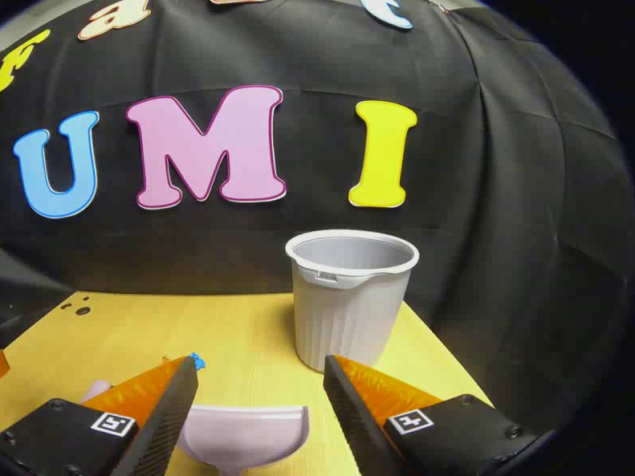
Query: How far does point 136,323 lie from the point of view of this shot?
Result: 19.8 inches, roughly.
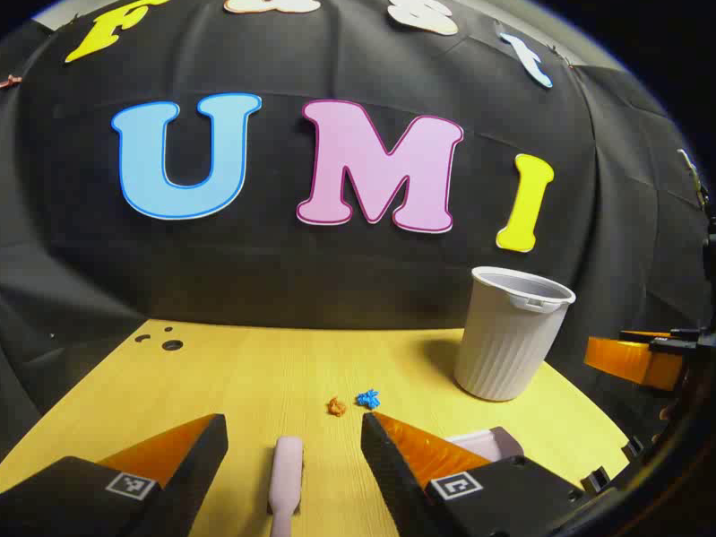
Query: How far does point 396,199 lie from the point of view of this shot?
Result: 24.0 inches, roughly.
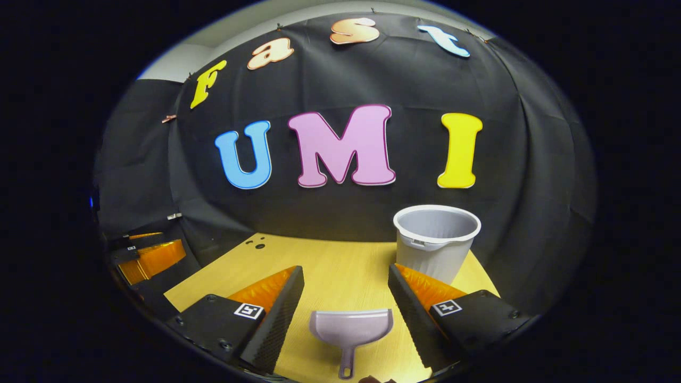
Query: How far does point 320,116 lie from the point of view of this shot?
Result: 20.1 inches, roughly.
